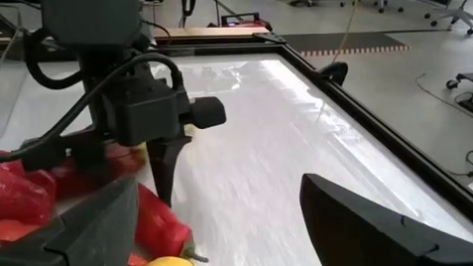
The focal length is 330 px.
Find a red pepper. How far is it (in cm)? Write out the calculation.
Position in the image: (162, 235)
Edges: (146, 249), (177, 219)
Size in the image = √((177 − 146)² + (249 − 219)²) = 43 px
Physical size ≈ 3.8 cm
Distance = focal length × physical size ÷ size in the image = 330 × 3.8 ÷ 43 = 29.2 cm
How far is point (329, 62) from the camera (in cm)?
314.1
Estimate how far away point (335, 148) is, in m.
0.47
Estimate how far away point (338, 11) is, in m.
4.71
